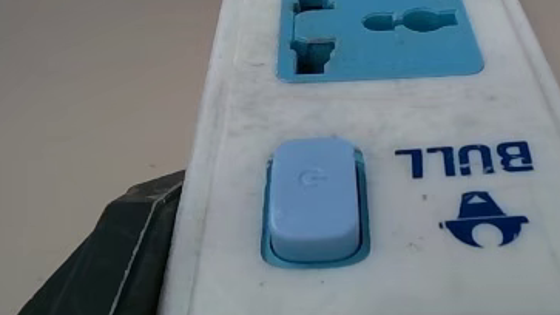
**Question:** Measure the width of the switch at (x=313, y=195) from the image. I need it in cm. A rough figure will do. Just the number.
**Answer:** 1

